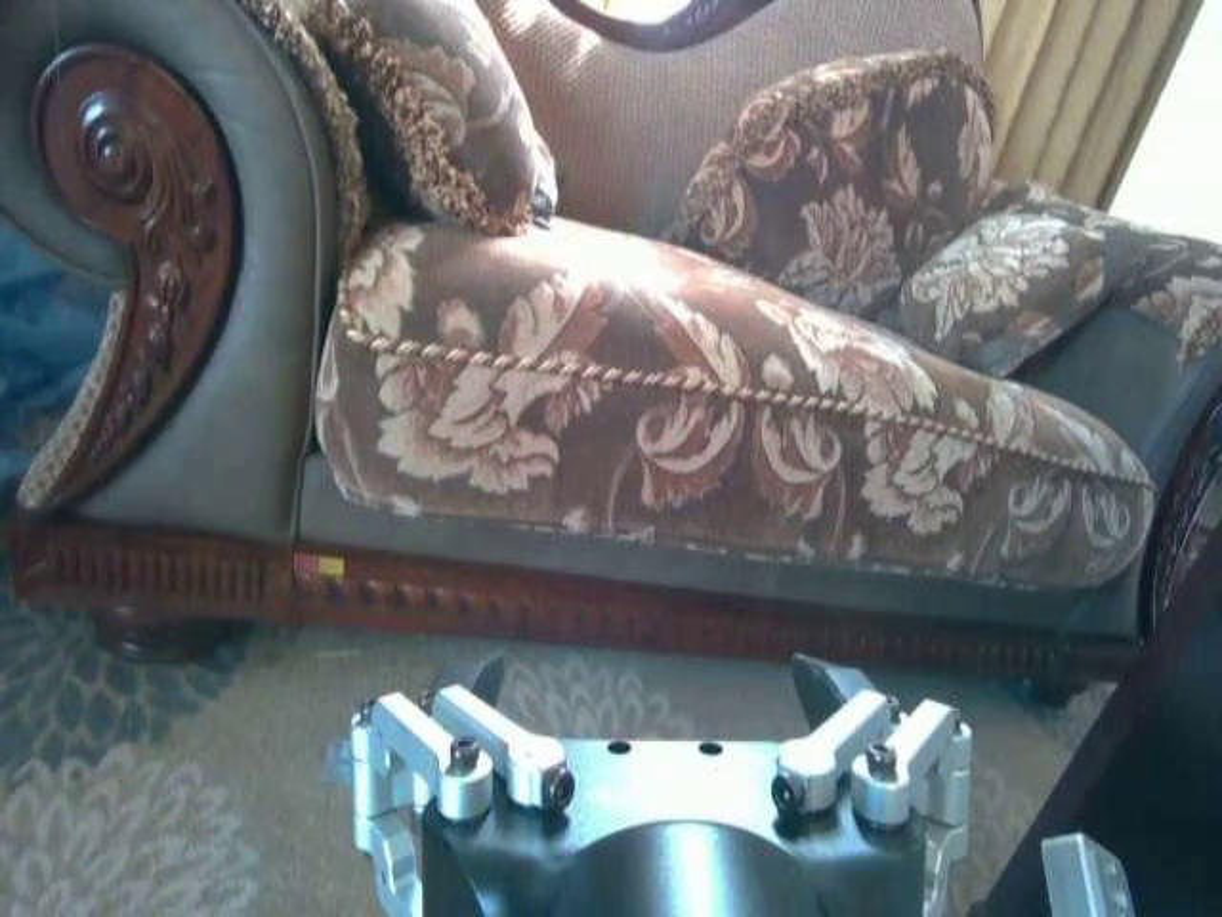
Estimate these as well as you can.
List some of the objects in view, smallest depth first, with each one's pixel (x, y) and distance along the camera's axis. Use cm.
- beige floral rug: [125, 789]; 65.2 cm
- brown floral pillow: [447, 123]; 70.4 cm
- brown floral sofa: [715, 327]; 76.4 cm
- brown floral pillow: [1007, 287]; 121.0 cm
- brown floral pillow: [837, 182]; 135.7 cm
- beige curtain: [1075, 83]; 259.2 cm

